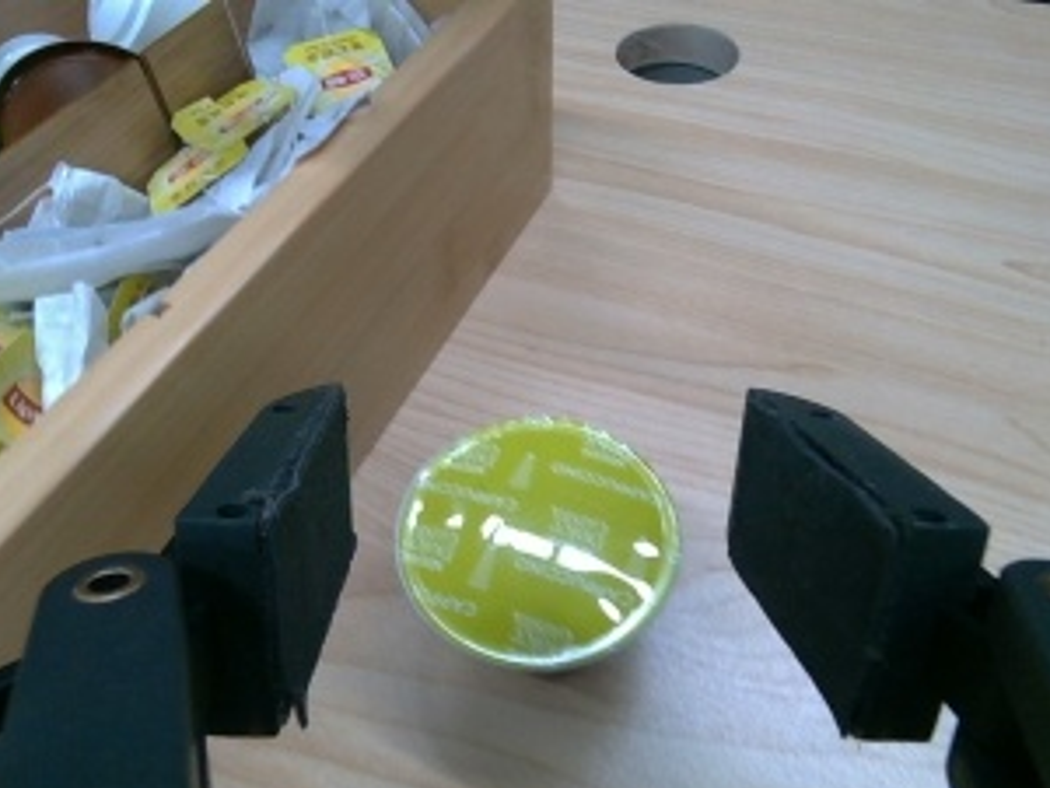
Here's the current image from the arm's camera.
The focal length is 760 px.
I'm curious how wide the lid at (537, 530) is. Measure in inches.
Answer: 2.0
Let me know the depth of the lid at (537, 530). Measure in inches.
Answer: 5.6
